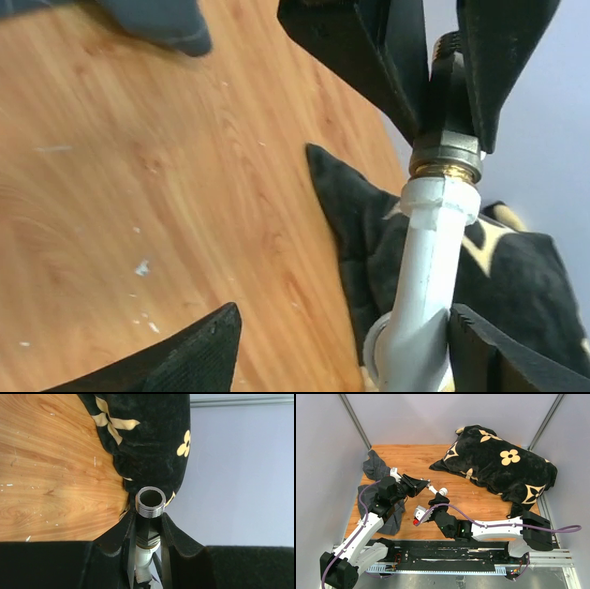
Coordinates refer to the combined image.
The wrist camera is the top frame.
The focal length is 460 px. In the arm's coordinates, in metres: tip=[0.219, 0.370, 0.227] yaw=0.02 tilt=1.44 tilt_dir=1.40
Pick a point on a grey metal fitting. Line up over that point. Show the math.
Grey metal fitting: pixel (445, 151)
Going straight down, the gripper lands at: (43, 385)
Error right in the image ~ 0.001 m
Error up in the image ~ 0.050 m
Image right, in the arm's axes = (cos(yaw), sin(yaw)) = (cos(0.02), sin(0.02)) = (1.000, 0.020)
Image up, in the arm's axes = (-sin(yaw), cos(yaw)) = (-0.020, 1.000)
Move = error right * image right + error up * image up = 0.001 * (1.000, 0.020) + 0.050 * (-0.020, 1.000) = (0.000, 0.050) m
Goal = tip + move = (0.219, 0.370) + (0.000, 0.050) = (0.219, 0.420) m
Length of the move = sqrt(0.000**2 + 0.050**2) = 0.050 m
Lined up before the move (within 0.02 m)? 0.050 >= 0.02, so no
